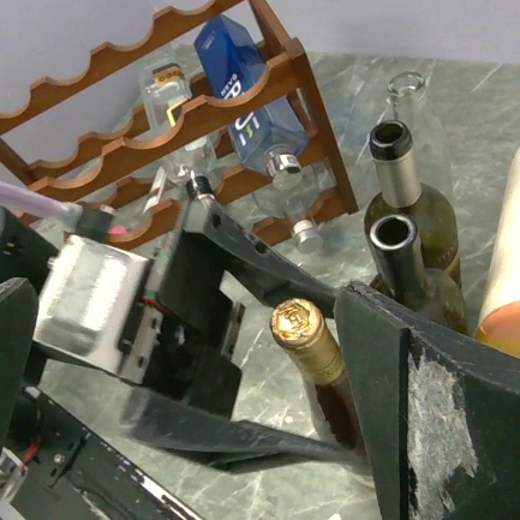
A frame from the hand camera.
If a lamp at the camera lit two equally pale objects, which would get less light, the wine bottle at [299, 330] or the dark bottle at [406, 196]?
The dark bottle.
When the wine bottle at [299, 330] and the dark bottle at [406, 196] are slid together sideways, which edge of the dark bottle at [406, 196] makes contact, left or right?
Left.
Which way, right or left, should a helper shove the wine bottle at [299, 330], as seen by the camera, so the gap between it and the gripper shrinks?
Left.
To centre the rack at [126, 153] by extending the frame, which side should I extend, left or right?
Left.
In image coordinates where y increases downward, which object has the bigger y value: the dark bottle at [406, 196] or the wine bottle at [299, 330]?
The wine bottle.
If pixel size alone were used to judge real size, would that method overestimate or underestimate the wine bottle at [299, 330] relative to the dark bottle at [406, 196]?
Overestimate.
